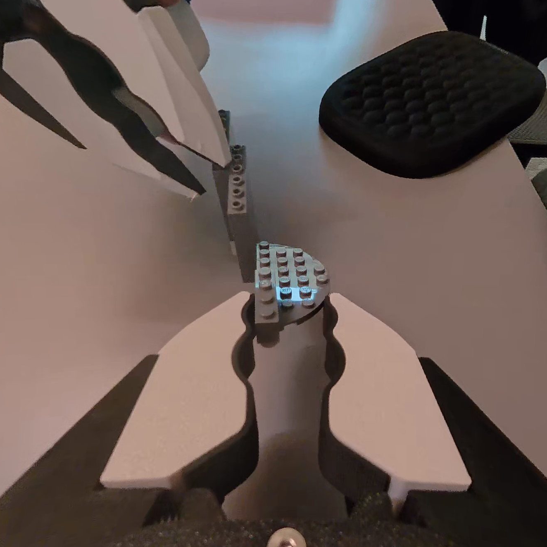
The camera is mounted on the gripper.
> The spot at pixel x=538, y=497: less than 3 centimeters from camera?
no
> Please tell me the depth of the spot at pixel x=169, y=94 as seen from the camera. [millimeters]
Looks like 143 millimeters.
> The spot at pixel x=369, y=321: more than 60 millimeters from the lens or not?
yes
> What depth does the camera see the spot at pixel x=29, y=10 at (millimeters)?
161 millimeters or so.
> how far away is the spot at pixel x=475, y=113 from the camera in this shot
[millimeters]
253 millimeters.
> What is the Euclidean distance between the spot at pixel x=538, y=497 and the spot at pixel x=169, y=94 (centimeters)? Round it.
The distance is about 17 centimeters.
